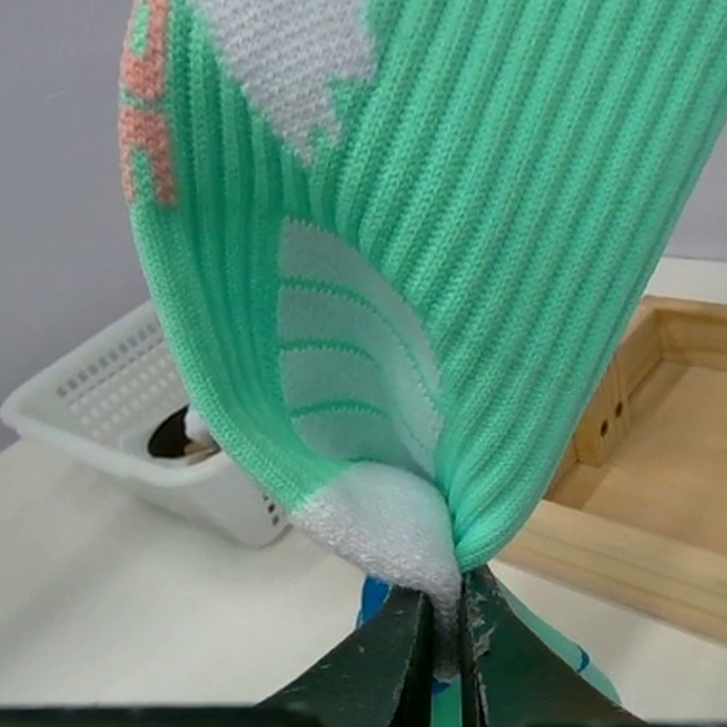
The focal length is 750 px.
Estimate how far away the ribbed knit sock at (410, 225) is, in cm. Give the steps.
True size: about 7.1 cm
Endpoints: (122, 86), (622, 328)
Size in the image = sqrt((622 - 122)^2 + (328 - 86)^2) = 555 px
Depth = focal length * true size / size in the image = 750 * 7.1 / 555 = 9.6 cm
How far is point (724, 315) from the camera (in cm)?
52.0
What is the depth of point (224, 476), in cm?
44.0
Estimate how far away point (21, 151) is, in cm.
75.0
